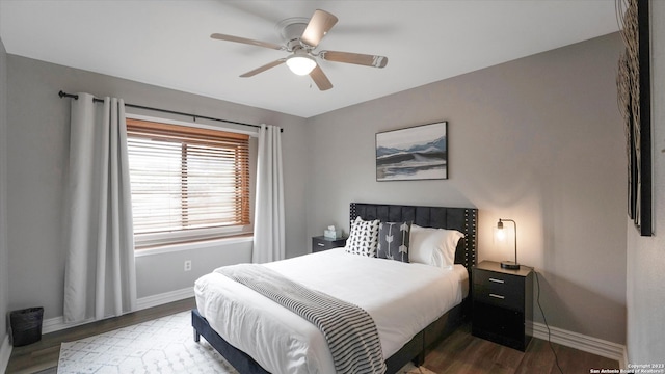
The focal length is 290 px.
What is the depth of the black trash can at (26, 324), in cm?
252.3
